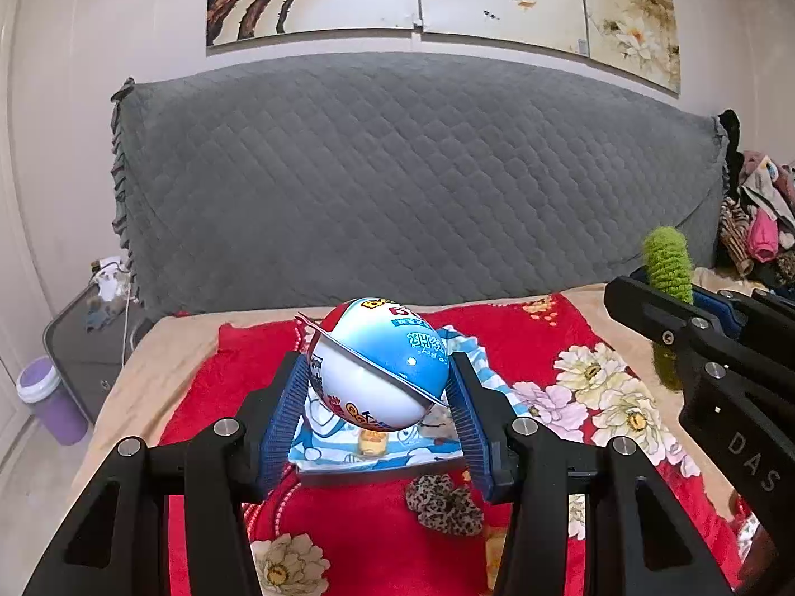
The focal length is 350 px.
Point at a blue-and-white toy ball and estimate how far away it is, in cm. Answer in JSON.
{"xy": [379, 367], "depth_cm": 9.8}
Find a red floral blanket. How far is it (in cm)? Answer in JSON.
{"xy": [351, 549], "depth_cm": 31.4}
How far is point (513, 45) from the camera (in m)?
0.857
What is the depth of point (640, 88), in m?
0.932
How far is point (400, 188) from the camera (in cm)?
77.5
